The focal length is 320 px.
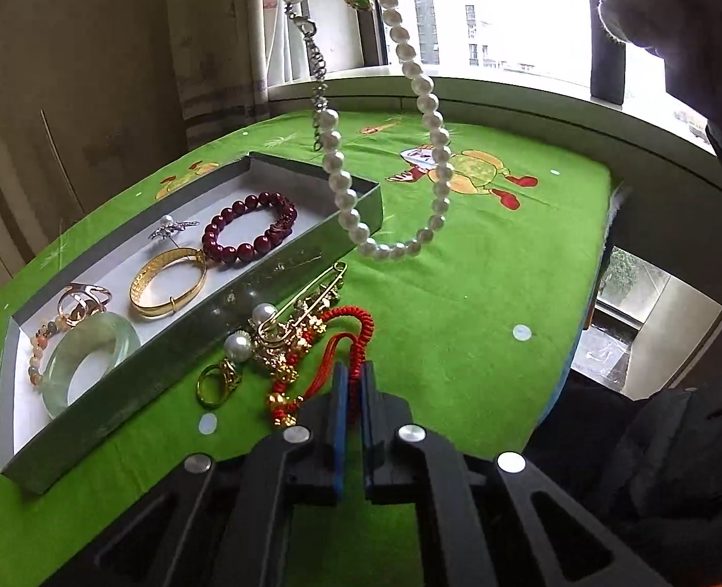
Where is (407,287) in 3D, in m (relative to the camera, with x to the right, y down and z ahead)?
(0.025, -0.003, 0.170)

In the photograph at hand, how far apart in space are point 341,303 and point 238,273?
0.245ft

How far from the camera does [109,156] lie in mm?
781

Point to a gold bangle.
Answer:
(168, 282)

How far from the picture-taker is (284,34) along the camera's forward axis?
24.07 inches

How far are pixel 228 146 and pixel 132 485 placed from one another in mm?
497

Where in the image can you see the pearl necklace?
(386, 243)

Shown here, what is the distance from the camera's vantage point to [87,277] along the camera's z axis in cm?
20.4

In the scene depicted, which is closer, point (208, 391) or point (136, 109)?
point (208, 391)

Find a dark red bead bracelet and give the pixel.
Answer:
(251, 227)

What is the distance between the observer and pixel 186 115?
2.475ft

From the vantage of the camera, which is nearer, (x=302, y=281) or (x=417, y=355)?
(x=417, y=355)

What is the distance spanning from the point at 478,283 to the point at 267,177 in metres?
0.218

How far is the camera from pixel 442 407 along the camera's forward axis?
0.390ft

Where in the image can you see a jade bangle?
[91,349]

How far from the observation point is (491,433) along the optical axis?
0.108 metres

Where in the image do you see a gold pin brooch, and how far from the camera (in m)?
[299,310], 0.159 m

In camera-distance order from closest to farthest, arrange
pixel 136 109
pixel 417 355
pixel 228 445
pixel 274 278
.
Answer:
pixel 228 445
pixel 417 355
pixel 274 278
pixel 136 109

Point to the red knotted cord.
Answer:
[355,346]

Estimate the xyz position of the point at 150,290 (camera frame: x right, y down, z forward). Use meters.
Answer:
(-0.147, -0.002, 0.190)

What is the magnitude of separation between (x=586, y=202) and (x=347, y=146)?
265 mm

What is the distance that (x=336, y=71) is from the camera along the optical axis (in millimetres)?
809

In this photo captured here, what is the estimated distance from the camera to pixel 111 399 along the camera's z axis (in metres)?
0.109
